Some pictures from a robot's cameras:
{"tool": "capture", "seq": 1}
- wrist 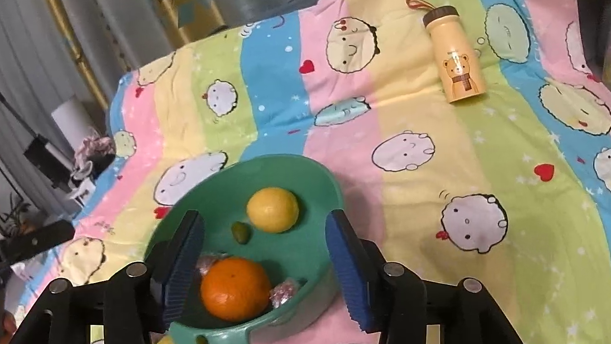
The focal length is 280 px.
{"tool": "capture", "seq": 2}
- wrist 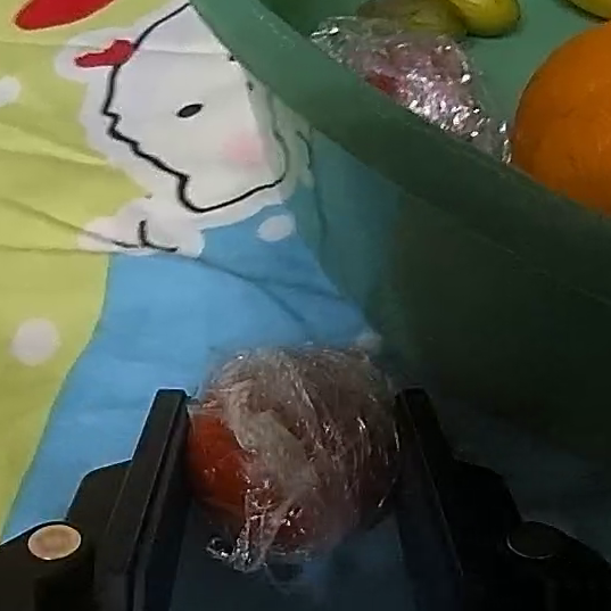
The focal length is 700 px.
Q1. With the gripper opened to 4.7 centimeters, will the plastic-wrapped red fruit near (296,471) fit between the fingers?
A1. Yes

